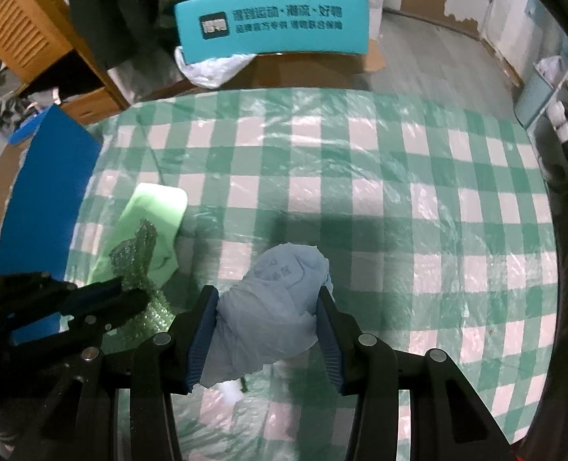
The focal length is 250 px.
please estimate depth for the spot at pixel (423, 335)
18.1 centimetres
I'm wondering how far the spot at pixel (461, 307) is from the spot at pixel (444, 309).
2.1 centimetres
Which is nearer to us in this shot, the spot at pixel (322, 136) or the spot at pixel (444, 309)?
the spot at pixel (444, 309)
Tell me the distance between the camera and the spot at pixel (281, 226).
22.5 centimetres
Which has more distance from the camera: the spot at pixel (461, 307) or the spot at pixel (166, 81)?
the spot at pixel (166, 81)
